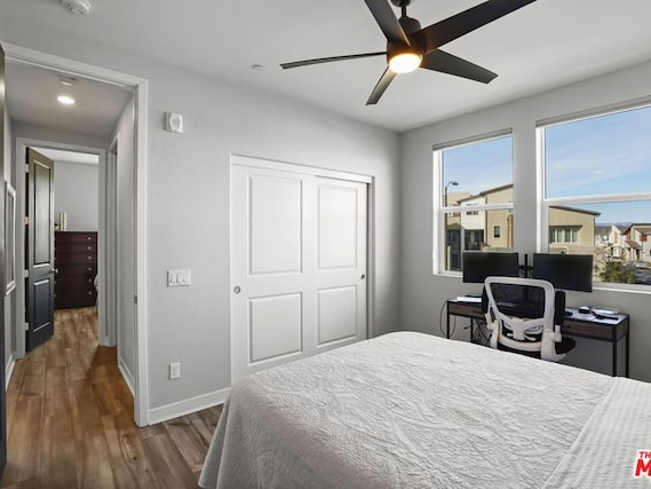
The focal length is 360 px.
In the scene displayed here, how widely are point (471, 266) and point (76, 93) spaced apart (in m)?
3.72

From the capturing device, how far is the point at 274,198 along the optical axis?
3.26 m

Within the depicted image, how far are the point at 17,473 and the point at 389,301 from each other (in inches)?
134

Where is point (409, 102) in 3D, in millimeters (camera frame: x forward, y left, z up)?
(3407, -787, 1339)

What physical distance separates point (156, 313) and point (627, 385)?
2709mm

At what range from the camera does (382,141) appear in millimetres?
4162

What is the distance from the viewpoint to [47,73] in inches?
99.0

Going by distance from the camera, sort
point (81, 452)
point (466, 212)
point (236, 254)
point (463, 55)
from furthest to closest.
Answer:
point (466, 212)
point (236, 254)
point (463, 55)
point (81, 452)

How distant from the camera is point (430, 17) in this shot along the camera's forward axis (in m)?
2.10

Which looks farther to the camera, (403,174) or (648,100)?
(403,174)

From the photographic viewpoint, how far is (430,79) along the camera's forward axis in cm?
293

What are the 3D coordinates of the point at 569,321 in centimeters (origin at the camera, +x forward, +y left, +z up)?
(273, -184, -58)

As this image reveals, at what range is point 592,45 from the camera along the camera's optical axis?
7.96ft

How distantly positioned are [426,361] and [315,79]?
2.29 m

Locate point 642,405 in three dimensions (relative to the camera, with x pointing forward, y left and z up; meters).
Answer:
(1.37, -1.19, -0.61)

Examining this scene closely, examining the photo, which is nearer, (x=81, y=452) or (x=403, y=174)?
(x=81, y=452)

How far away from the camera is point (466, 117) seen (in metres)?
3.75

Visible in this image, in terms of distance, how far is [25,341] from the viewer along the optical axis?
3905mm

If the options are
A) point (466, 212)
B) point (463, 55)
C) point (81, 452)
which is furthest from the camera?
point (466, 212)

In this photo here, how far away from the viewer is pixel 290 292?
339cm

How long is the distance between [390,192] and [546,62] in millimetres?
1949

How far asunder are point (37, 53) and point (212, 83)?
3.58 feet

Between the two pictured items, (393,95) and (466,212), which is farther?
(466,212)
